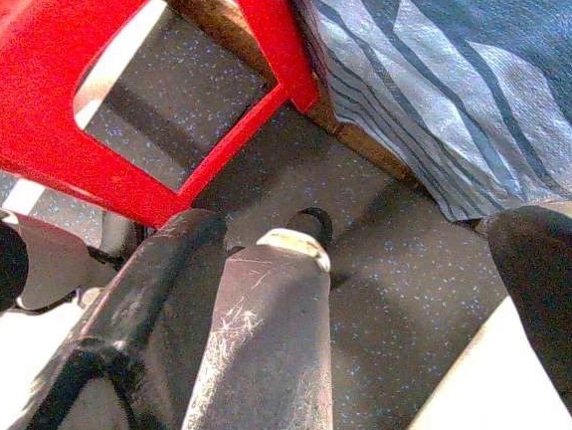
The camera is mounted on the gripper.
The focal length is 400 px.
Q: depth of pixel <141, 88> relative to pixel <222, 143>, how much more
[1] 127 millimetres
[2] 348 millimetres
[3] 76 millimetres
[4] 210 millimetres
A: [1]
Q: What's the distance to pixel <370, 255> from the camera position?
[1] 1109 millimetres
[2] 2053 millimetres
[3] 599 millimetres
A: [3]
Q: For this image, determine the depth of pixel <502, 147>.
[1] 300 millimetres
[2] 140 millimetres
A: [1]
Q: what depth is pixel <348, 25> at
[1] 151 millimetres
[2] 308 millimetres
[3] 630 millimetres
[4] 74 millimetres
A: [2]
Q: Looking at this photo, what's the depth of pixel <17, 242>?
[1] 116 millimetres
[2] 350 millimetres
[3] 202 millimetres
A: [2]
